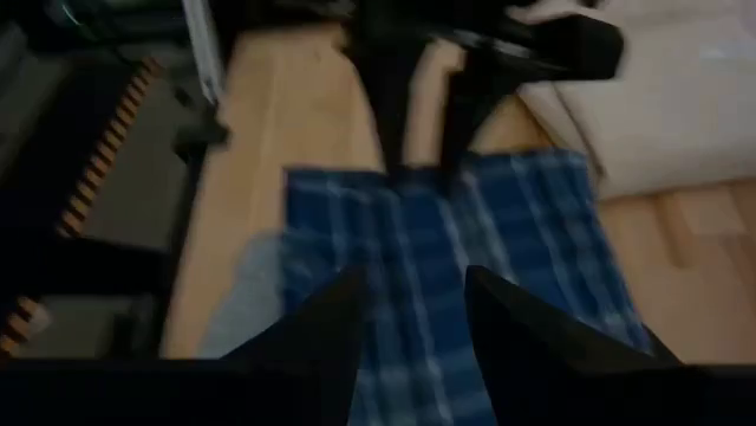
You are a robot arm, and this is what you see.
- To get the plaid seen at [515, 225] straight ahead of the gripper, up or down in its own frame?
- down
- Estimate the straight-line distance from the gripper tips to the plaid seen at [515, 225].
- about 0.121 m
